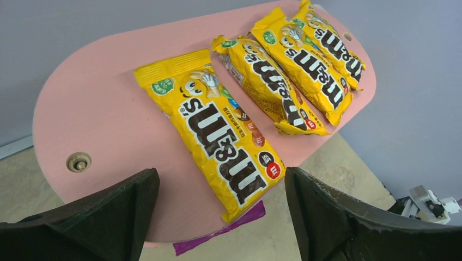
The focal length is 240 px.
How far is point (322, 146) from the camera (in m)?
0.728
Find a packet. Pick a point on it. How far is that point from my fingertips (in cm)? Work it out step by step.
Where the fingertips would meet: pixel (222, 172), depth ≈ 14.8 cm
Packet: pixel (238, 161), depth ≈ 16.0 cm
Forward = object depth − fingertip depth = 16.0 − 14.8 = 1.2 cm
Right of the fingertips ≈ 1.0 cm
Down from the fingertips ≈ -0.5 cm
Total distance = √(forward² + right² + down²) = √(1.2² + 1.0² + (-0.5)²) = 1.6 cm
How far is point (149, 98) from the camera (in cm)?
17.7
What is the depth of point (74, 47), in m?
0.367
